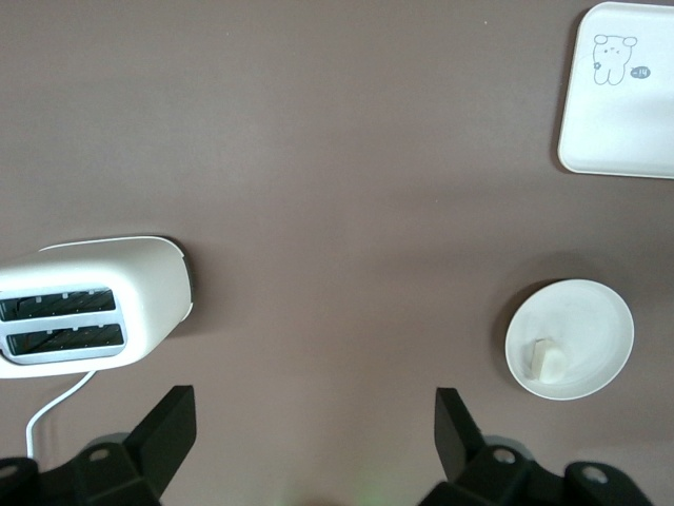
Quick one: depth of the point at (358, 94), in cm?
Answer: About 55.8 centimetres
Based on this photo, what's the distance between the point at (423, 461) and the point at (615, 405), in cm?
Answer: About 33.7 centimetres
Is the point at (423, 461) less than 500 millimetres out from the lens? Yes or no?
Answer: No
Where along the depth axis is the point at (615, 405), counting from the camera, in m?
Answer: About 0.683 metres
